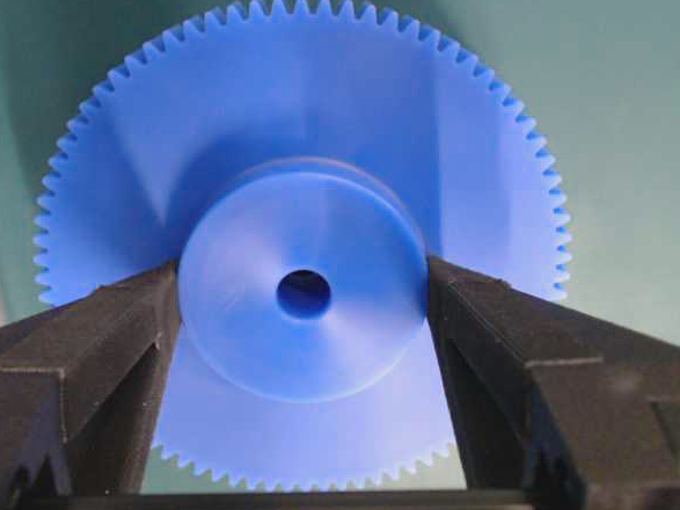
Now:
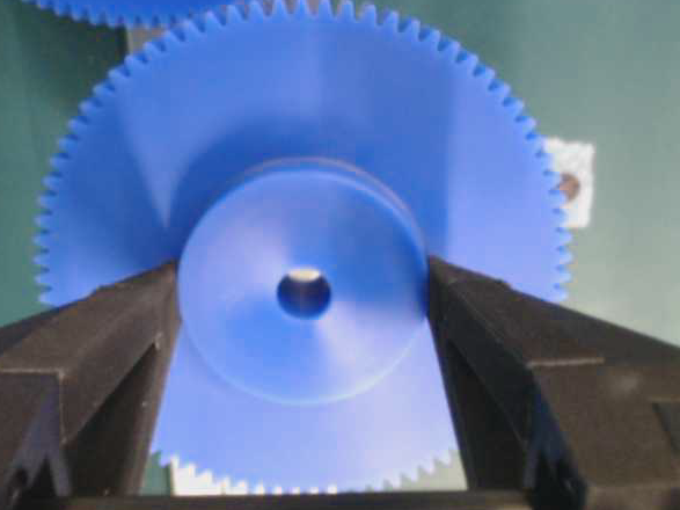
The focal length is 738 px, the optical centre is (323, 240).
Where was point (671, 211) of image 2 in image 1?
hidden
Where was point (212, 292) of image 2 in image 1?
moved
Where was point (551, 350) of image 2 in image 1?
on the gripper
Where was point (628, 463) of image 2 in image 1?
on the gripper
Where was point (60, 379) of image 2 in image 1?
on the gripper
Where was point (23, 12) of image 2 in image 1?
out of view
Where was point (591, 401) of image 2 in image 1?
on the gripper
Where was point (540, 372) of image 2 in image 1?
on the gripper
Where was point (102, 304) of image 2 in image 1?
on the gripper
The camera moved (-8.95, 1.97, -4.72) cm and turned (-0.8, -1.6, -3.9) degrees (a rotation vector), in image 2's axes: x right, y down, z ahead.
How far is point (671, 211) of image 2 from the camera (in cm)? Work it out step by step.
Same point in image 1: hidden, so can't triangulate
Depth by eye ≈ 26.2 cm
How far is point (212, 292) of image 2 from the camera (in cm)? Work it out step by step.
Same point in image 1: it moved, so can't triangulate
Depth by eye ≈ 15.4 cm
